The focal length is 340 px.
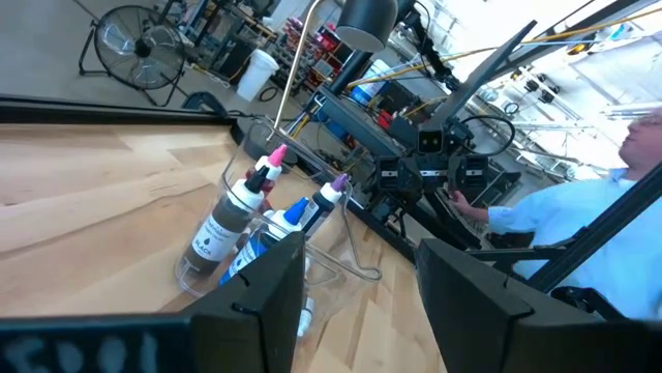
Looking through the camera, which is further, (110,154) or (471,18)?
(471,18)

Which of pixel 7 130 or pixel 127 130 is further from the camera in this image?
pixel 127 130

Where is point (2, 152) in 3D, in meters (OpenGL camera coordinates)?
(-0.284, 0.033, -0.284)

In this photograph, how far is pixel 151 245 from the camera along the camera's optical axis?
321 mm

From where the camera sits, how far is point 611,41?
3.432 metres

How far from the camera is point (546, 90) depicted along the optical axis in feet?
13.793

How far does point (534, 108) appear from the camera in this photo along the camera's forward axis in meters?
4.293

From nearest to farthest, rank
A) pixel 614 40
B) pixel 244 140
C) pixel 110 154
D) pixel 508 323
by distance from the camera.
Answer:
1. pixel 508 323
2. pixel 110 154
3. pixel 244 140
4. pixel 614 40

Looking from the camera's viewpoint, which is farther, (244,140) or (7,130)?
(244,140)

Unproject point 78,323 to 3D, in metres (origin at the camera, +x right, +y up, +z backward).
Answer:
(-0.026, -0.014, -0.034)

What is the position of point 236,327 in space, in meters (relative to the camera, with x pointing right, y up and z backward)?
(-0.014, -0.019, -0.046)

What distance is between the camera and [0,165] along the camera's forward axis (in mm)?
275

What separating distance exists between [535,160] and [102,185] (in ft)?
16.501

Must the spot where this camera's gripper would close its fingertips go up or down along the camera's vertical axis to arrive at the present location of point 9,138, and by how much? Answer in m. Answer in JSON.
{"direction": "up", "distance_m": 0.067}

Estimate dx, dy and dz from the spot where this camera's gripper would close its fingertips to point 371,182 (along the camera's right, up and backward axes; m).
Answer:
(0.077, 0.037, -0.661)

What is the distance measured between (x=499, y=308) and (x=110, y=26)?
2730 mm

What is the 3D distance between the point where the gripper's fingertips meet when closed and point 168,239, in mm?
296

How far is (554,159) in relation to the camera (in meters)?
4.317

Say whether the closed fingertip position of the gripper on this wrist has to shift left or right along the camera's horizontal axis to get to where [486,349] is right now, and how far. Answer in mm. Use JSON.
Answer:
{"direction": "right", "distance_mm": 21}

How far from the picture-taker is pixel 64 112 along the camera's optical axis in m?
0.363

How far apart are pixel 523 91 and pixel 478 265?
5035mm

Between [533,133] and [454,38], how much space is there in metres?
1.608

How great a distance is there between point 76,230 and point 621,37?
4.596 m

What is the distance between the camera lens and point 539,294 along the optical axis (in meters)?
0.067

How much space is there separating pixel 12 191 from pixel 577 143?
5.178m

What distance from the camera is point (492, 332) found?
0.066 m

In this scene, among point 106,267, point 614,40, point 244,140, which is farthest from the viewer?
point 614,40
